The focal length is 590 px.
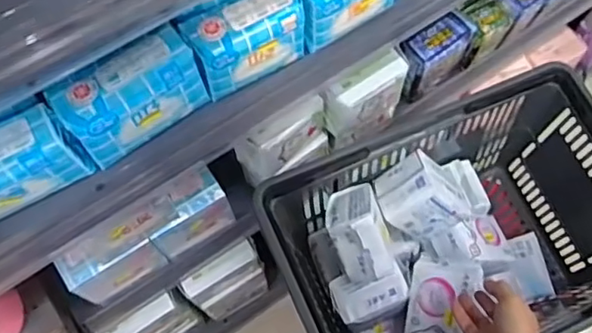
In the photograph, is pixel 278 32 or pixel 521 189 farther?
pixel 521 189

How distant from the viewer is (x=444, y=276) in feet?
2.41

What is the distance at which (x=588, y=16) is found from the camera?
1269 millimetres

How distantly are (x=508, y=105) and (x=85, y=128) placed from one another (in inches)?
22.45

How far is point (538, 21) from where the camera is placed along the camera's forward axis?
0.96 meters

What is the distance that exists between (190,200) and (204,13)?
0.31 m

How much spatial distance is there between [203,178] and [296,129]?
0.468 ft

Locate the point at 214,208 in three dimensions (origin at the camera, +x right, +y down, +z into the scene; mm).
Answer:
(-110, 57, 815)

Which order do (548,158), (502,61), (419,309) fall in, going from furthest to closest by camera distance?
(502,61) → (548,158) → (419,309)

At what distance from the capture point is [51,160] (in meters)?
0.53

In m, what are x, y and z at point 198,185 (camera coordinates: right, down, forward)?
(-0.129, 0.025, 0.799)

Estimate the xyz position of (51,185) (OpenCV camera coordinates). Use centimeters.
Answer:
(-22.1, 1.7, 55.4)

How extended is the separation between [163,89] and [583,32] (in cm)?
109.4

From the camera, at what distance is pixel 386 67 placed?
781 mm

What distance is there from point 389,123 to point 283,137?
10.56 inches

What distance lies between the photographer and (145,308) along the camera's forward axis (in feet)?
3.04

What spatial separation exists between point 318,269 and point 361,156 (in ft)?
0.64

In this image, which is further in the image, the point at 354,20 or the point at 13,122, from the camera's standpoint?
the point at 354,20

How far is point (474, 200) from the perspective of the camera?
0.84 m

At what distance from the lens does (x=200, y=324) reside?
3.801 ft

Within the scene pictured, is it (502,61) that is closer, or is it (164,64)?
(164,64)

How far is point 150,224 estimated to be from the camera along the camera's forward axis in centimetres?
73.3

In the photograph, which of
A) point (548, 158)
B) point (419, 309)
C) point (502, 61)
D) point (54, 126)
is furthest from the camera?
point (502, 61)
